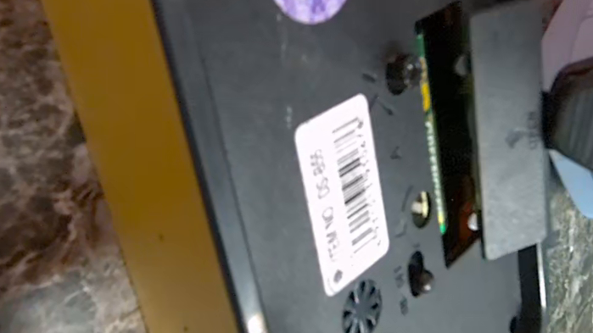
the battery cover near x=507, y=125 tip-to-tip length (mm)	52
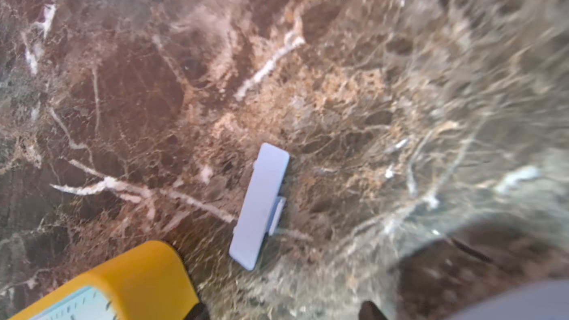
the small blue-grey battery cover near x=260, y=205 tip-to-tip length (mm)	61
